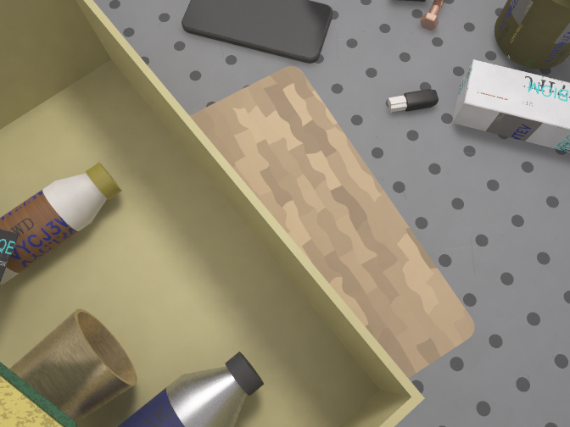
is the spot at pixel (24, 420) nearer to camera compared to the box at (569, 117) -> Yes.
How far away does the bottle at (54, 216) sit from the point where this was shot? -> About 397 mm.
Distance from the bottle at (54, 216) to the box at (569, 117)? -> About 434 mm.
Check whether the distance from the camera to the spot at pixel (384, 120) exceeds 200 mm. -> Yes.
Who's farther from the camera here, the spot at pixel (145, 327) or the spot at pixel (32, 375)? -> The spot at pixel (145, 327).
